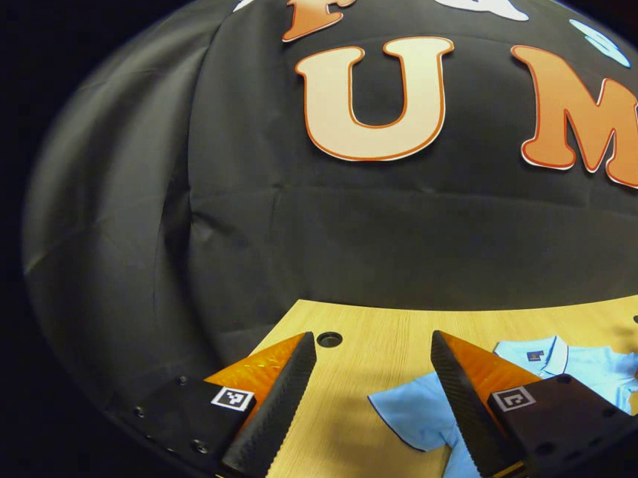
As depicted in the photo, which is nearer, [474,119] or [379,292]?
[474,119]

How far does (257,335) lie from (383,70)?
2.625 feet

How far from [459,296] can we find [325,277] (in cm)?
33.1

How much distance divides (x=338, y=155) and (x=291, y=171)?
122mm

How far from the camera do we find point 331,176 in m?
0.488

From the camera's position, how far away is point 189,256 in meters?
0.540

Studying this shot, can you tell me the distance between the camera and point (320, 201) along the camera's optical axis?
1.698 feet

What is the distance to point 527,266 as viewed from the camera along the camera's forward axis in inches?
13.87

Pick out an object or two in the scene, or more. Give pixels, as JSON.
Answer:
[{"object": "shirt", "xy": [590, 366]}]

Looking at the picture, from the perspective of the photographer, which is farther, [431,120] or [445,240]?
[445,240]

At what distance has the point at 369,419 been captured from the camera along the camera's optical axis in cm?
25.6

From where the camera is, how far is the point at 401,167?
413mm

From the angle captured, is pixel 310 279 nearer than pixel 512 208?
No

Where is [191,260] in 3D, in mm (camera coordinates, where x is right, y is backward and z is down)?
(-330, -544, 57)

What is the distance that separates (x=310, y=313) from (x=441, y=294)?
1.087 feet

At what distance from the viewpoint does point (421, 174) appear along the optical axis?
40.0cm

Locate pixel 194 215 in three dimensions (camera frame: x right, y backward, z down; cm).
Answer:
(-31.8, -53.9, -6.8)

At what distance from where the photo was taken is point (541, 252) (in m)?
0.322
